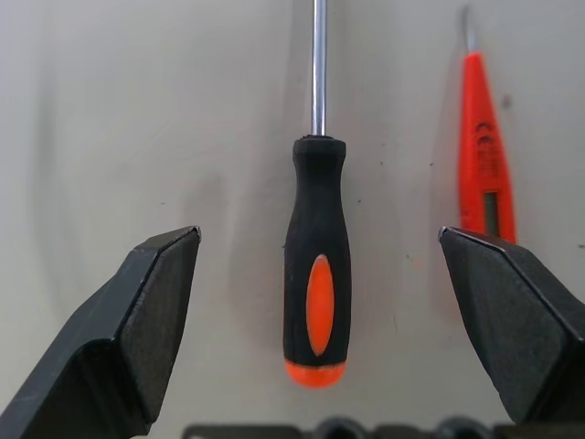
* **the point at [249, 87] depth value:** 0.132 m
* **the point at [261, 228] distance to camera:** 0.134 m
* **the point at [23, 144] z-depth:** 0.134 m
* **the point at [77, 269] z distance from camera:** 0.134 m
